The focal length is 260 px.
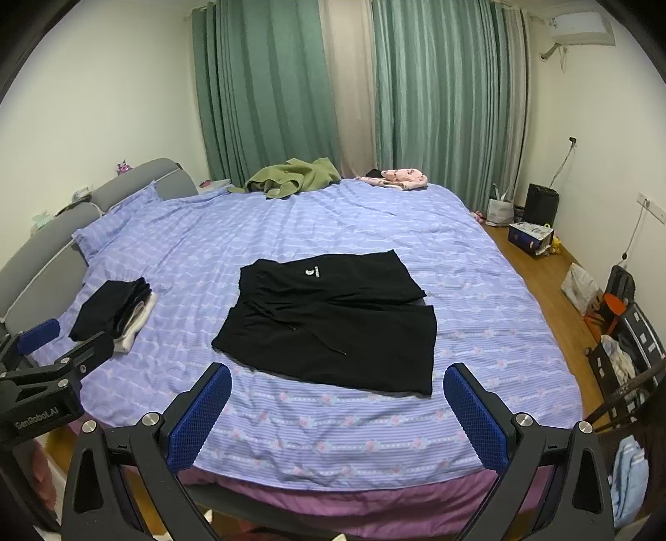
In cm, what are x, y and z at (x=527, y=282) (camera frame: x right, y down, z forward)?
(148.0, 6.5, 155.8)

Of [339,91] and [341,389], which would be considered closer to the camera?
[341,389]

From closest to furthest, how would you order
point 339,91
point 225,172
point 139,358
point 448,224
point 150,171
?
1. point 139,358
2. point 448,224
3. point 150,171
4. point 339,91
5. point 225,172

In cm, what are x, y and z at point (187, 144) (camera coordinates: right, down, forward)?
(-154.5, -136.9, 219.2)

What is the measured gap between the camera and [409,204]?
1.301 meters

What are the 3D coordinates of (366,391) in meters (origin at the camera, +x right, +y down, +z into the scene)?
(0.067, 0.241, 0.474)

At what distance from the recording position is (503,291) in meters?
0.711

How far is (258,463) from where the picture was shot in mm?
381

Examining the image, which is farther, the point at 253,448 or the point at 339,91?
the point at 339,91

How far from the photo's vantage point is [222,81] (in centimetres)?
189.5

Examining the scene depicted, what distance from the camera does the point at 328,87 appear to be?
1.959 m

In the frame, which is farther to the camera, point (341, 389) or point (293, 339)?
point (293, 339)

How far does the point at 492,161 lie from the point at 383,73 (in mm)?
1371

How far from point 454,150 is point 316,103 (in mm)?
1398

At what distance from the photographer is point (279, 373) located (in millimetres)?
523

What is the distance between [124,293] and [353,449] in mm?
800

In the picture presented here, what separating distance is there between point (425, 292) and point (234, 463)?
65.6 centimetres

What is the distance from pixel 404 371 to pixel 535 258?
7.076 ft

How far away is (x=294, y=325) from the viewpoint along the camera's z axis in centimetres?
62.8

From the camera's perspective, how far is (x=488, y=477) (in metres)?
0.315

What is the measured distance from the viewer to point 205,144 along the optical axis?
2.365 m

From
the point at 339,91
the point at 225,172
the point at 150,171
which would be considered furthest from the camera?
the point at 225,172

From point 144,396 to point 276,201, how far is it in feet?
3.889
